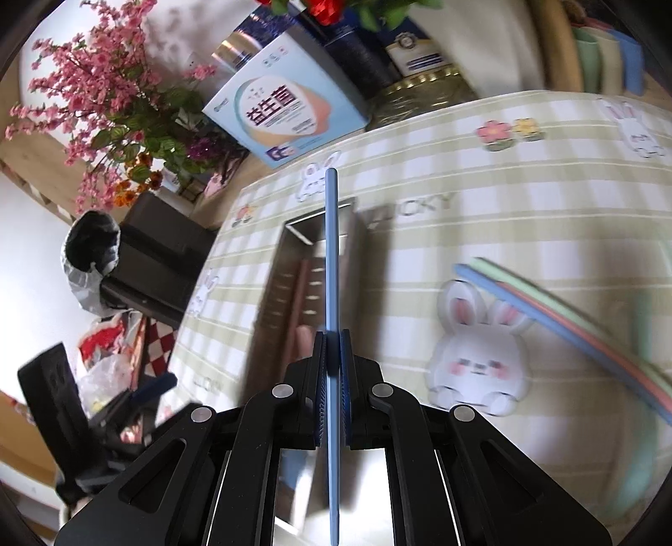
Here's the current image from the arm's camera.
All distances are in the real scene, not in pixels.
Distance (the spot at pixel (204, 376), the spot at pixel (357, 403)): 335 mm
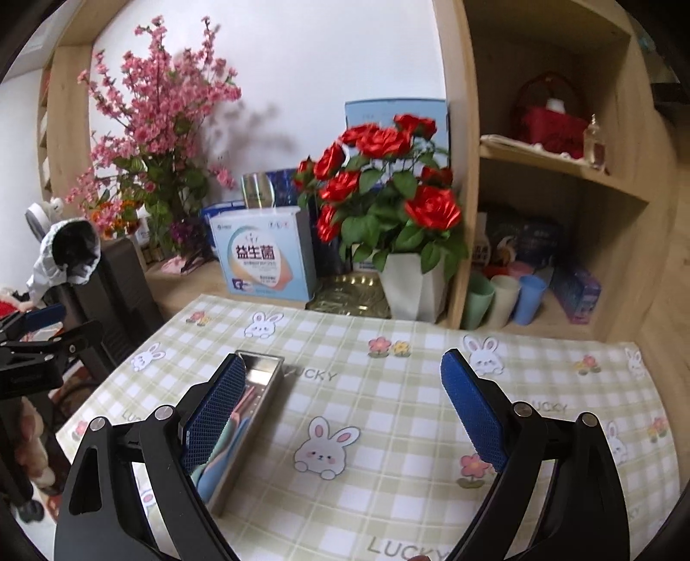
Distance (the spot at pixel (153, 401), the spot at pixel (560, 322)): 926 mm
